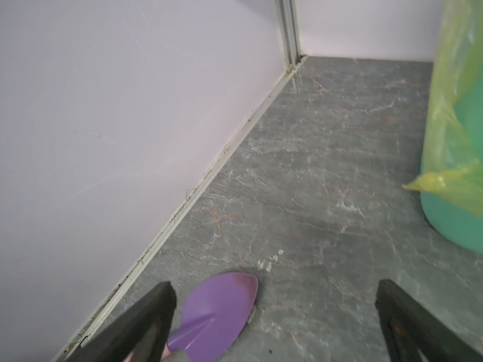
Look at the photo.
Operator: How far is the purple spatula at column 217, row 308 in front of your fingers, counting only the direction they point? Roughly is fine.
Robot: 8 cm
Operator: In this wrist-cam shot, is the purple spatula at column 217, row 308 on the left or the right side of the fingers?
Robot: left
